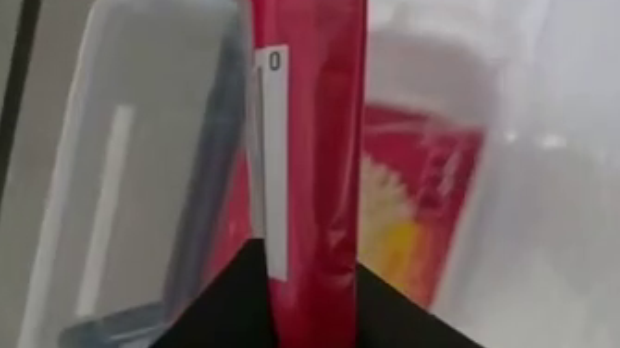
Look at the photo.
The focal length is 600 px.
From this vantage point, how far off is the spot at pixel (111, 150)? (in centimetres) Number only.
28.4
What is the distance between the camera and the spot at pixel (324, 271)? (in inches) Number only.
2.8
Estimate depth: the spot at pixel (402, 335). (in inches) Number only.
2.7
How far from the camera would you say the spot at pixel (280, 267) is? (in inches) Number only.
2.9
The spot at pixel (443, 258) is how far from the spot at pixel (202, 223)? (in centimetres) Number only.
15.2
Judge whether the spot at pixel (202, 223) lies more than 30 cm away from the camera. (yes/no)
Yes.
